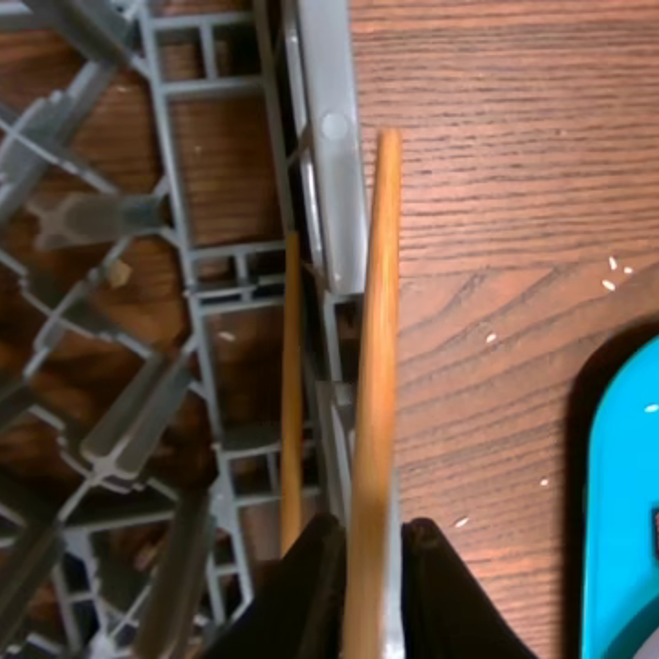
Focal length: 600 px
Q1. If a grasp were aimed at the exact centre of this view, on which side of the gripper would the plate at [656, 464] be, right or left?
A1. right

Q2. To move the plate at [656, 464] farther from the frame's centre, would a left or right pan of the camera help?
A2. left

